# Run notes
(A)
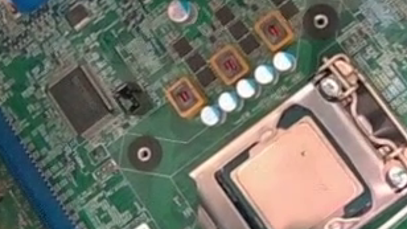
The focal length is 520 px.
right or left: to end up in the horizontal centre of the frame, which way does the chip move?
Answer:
right
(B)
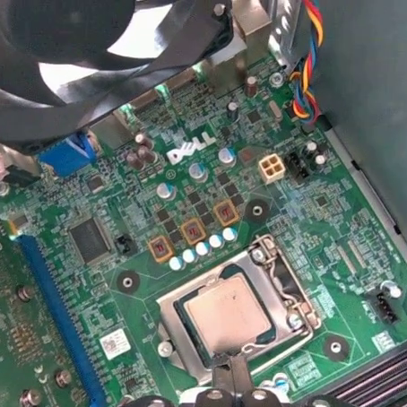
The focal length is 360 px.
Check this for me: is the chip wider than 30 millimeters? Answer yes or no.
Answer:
no
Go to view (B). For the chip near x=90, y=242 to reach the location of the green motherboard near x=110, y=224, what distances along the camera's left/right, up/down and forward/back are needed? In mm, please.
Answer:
10 millimeters right, then 9 millimeters up, then 1 millimeter forward
